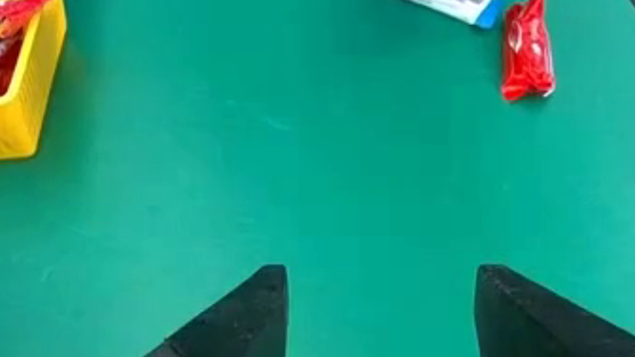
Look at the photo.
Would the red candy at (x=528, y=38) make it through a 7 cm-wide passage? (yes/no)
Yes

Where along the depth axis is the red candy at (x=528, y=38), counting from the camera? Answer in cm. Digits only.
38.7

